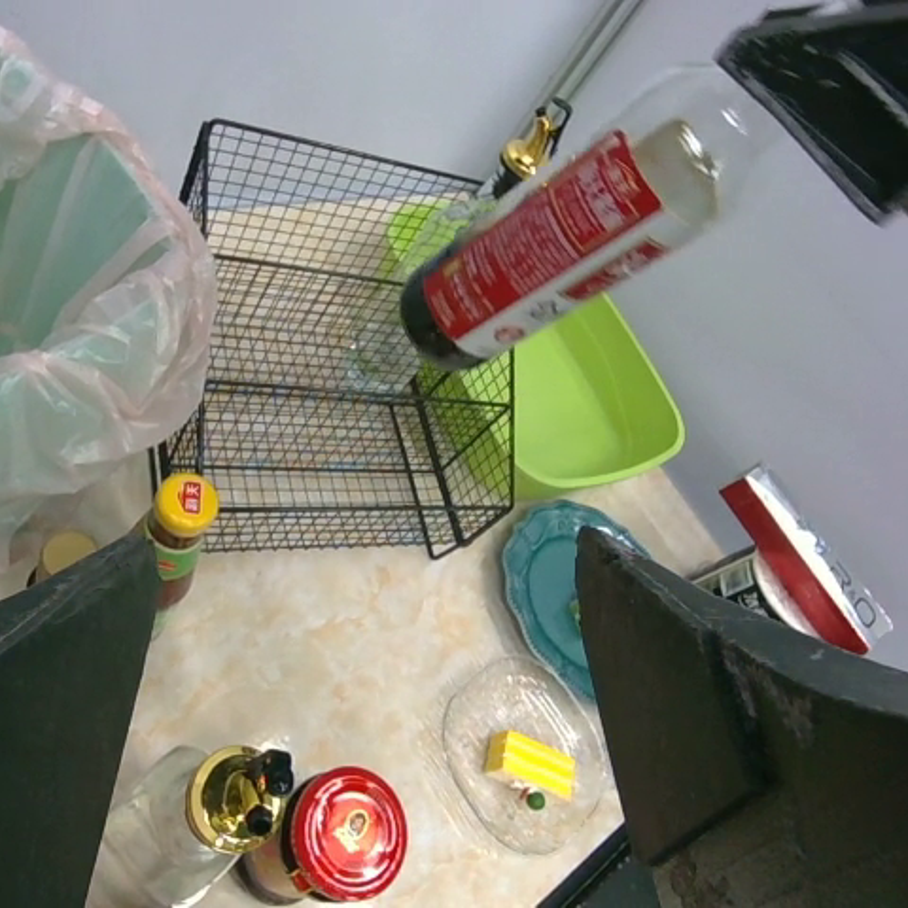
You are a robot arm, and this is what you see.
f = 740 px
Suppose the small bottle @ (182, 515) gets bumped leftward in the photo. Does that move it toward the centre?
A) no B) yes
A)
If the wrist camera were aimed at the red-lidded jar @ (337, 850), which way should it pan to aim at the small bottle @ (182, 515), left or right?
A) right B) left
B)
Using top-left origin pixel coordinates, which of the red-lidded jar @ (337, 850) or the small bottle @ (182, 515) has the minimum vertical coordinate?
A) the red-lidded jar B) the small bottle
B)
